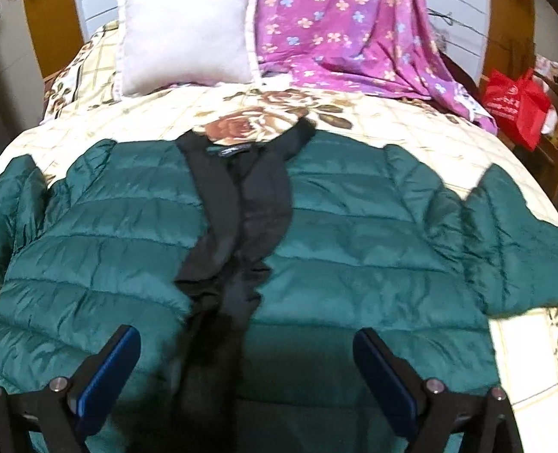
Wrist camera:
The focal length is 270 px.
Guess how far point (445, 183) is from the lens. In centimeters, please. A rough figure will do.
32 centimeters
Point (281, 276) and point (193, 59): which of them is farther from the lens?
point (193, 59)
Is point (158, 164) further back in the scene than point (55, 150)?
no
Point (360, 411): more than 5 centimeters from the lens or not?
yes
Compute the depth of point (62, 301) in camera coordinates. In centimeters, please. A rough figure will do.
14 centimeters
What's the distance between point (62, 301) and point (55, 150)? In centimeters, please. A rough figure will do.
45 centimeters
